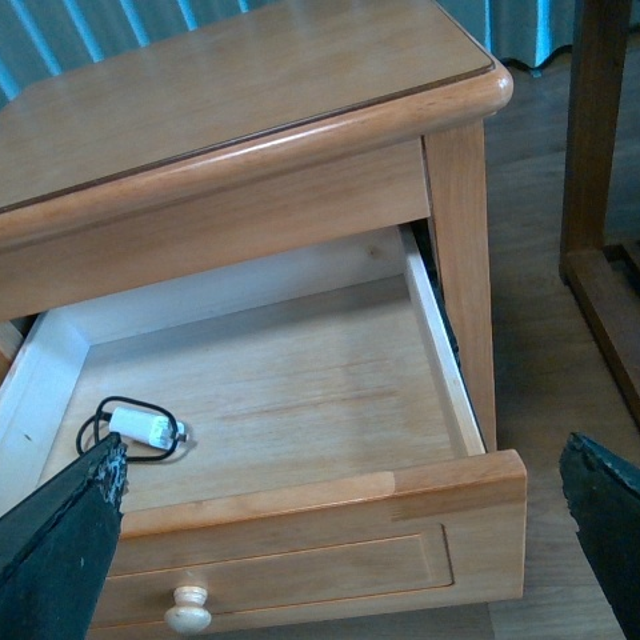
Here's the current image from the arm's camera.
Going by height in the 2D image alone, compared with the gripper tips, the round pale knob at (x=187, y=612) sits lower.
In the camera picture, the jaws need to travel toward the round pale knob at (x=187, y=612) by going down.
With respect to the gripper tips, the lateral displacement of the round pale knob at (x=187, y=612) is 64 millimeters left.
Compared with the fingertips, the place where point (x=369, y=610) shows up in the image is lower.
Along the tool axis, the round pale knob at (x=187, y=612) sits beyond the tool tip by 95 millimeters.
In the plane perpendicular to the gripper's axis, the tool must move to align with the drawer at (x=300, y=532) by 3 millimeters left and 146 millimeters down.
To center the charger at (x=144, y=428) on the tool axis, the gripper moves 120 millimeters left and 203 millimeters down.
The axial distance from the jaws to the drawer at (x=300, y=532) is 97 millimeters.
